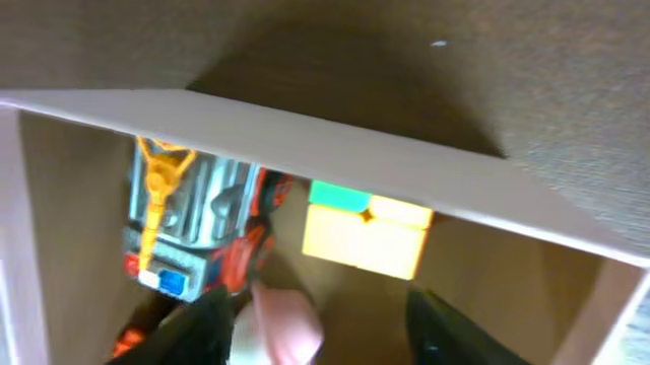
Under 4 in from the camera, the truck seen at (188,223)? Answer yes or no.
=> No.
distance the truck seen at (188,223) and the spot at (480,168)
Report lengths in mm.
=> Roughly 120 mm in a straight line.
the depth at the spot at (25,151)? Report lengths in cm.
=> That's 11.4 cm.
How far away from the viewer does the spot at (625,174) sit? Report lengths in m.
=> 0.159 m from the camera.
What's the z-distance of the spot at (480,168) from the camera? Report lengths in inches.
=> Maybe 5.2 in.
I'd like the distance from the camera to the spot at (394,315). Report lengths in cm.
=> It's about 20.3 cm away.
